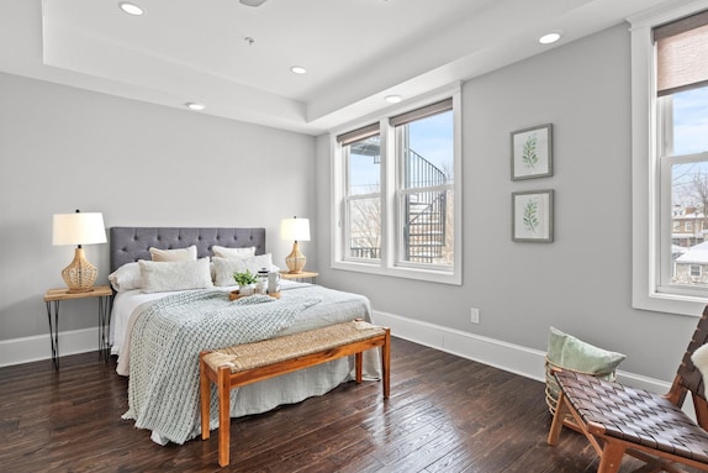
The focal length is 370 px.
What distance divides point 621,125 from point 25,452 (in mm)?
3992

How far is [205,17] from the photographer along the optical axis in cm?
290

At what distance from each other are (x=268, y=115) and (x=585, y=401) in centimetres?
407

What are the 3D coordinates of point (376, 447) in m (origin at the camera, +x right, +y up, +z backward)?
(0.13, -1.15, -2.01)

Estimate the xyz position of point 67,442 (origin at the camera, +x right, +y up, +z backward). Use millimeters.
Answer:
(-1579, -1137, -2093)

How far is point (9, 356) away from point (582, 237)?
4.77 m

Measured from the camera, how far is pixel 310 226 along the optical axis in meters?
5.33

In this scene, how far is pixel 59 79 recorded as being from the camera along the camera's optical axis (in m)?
3.43

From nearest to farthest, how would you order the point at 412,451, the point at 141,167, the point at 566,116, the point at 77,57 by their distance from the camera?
the point at 412,451 < the point at 566,116 < the point at 77,57 < the point at 141,167

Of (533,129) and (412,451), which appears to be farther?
(533,129)

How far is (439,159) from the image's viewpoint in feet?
12.6

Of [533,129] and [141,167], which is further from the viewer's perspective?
[141,167]

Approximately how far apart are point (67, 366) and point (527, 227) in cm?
405

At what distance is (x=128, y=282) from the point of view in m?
3.45

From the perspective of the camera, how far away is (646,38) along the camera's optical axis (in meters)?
2.31

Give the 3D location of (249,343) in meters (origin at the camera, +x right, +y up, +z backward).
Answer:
(-0.65, -0.67, -2.35)

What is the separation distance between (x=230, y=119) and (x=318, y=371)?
3.24 meters

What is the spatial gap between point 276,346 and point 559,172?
2.36 m

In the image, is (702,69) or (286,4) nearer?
(702,69)

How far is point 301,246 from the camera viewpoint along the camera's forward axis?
526cm

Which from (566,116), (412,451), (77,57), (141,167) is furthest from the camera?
(141,167)

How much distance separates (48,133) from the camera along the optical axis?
3492 mm

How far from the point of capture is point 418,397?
2618mm
